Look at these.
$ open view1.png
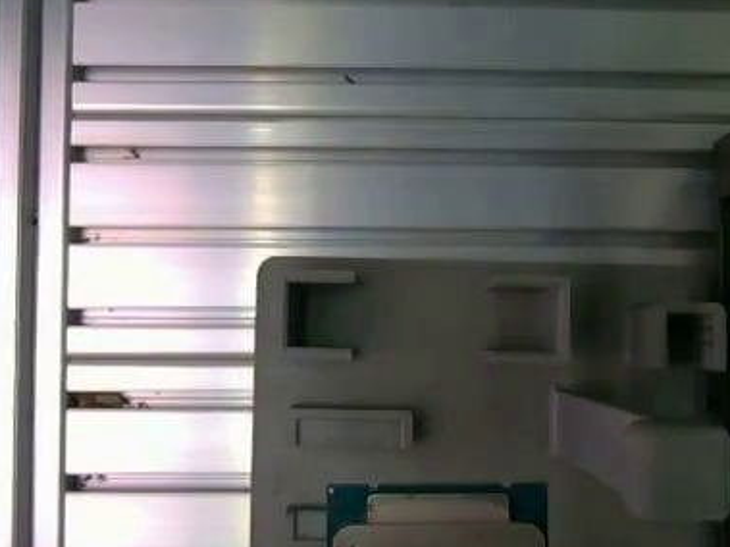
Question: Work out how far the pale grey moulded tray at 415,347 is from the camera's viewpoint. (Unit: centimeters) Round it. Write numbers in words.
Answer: Thirty-six centimetres

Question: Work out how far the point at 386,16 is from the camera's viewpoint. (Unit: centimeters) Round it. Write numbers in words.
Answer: Thirty-eight centimetres

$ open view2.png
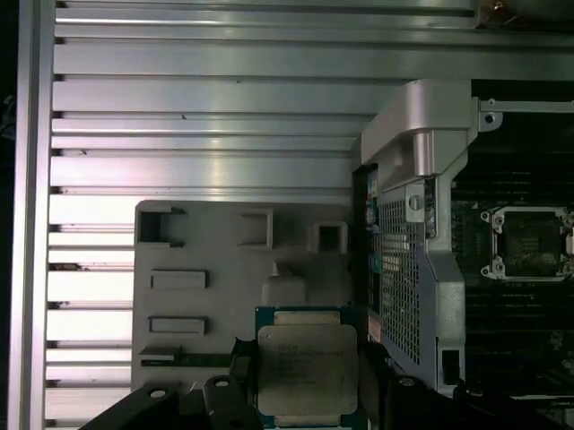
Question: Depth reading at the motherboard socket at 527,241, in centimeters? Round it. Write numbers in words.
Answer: Thirty-six centimetres

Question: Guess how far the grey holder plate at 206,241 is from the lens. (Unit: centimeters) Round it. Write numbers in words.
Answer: Thirty-six centimetres

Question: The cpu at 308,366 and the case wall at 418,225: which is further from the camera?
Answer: The case wall

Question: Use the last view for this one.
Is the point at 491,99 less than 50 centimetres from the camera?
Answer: Yep

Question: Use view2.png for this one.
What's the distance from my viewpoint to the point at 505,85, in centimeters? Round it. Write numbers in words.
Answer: Twenty-one centimetres

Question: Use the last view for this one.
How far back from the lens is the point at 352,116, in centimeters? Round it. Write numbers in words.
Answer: Thirty-eight centimetres

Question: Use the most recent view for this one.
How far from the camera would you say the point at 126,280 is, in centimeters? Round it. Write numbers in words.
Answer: Thirty-six centimetres

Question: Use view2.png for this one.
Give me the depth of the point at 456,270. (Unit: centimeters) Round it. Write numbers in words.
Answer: Twenty-one centimetres

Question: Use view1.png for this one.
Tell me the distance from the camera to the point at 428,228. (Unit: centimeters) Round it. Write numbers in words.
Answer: Thirty-seven centimetres

